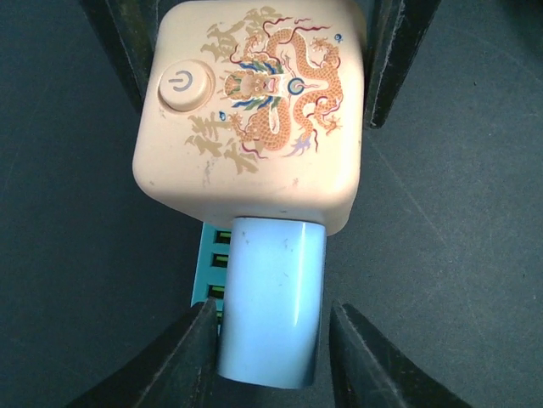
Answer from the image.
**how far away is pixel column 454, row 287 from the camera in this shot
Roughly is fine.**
about 15 cm

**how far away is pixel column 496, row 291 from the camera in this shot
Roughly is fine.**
about 15 cm

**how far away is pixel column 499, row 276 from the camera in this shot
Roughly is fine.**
about 15 cm

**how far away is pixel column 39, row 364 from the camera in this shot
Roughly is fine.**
about 16 cm

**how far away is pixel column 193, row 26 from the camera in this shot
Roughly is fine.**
about 9 cm

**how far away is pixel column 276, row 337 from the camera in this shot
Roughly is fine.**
about 8 cm

